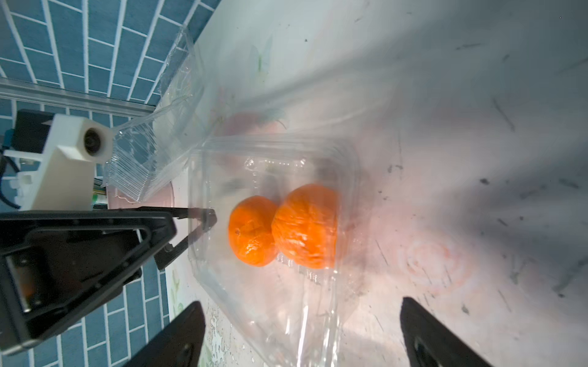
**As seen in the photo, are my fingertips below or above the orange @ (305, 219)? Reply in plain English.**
The fingertips appear below the orange @ (305, 219) in the photo.

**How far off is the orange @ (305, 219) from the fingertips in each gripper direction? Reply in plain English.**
Move the gripper 0.5 cm to the right, 0.6 cm up and 5.7 cm forward.

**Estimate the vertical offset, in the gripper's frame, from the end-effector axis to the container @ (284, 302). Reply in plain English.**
In the gripper's frame, the vertical correction needed to align with the container @ (284, 302) is 11.3 cm down.

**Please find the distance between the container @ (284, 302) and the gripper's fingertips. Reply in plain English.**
Roughly 14.3 cm.

